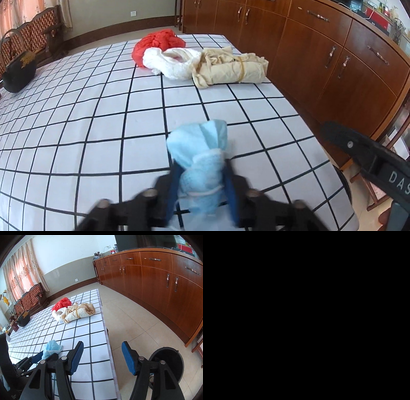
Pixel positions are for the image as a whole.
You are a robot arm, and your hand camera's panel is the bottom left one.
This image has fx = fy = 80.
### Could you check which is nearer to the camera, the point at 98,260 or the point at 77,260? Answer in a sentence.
It's the point at 98,260.

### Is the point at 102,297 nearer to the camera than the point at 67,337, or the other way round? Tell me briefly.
the point at 67,337

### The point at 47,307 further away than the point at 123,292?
yes

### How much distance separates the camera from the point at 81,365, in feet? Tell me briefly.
About 0.5 feet from the camera.

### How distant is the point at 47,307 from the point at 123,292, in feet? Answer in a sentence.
They're about 6.9 feet apart.

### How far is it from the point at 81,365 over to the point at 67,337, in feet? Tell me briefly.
Straight line: 0.3 feet.

